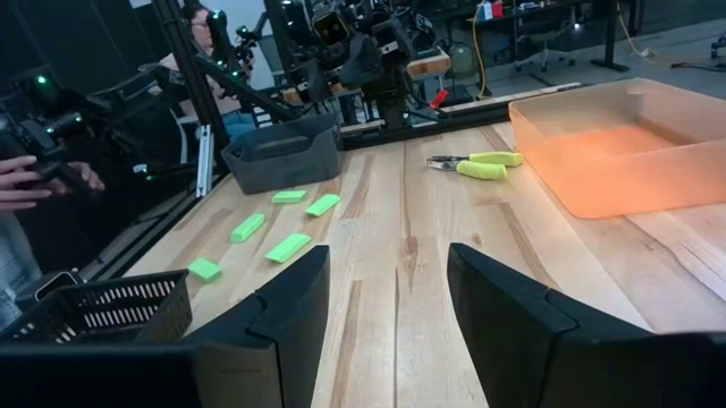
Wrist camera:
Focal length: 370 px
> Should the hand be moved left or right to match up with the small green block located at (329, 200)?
left
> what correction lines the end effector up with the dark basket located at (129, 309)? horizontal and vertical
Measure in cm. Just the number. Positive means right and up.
-24.4, -17.2
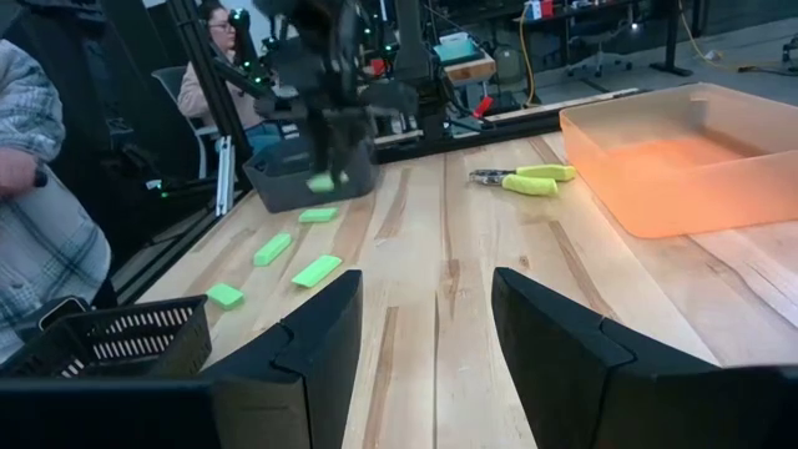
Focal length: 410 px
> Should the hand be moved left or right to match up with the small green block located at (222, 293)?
left
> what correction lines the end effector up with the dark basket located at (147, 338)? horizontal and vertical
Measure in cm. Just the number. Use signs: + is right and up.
-23.8, -16.9
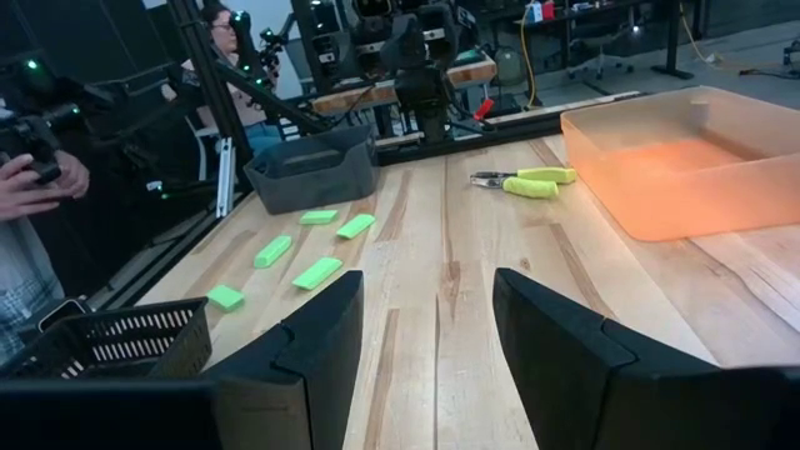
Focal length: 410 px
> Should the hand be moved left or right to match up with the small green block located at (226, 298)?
left
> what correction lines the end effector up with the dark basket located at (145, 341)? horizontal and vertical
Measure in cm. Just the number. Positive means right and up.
-24.1, -17.1
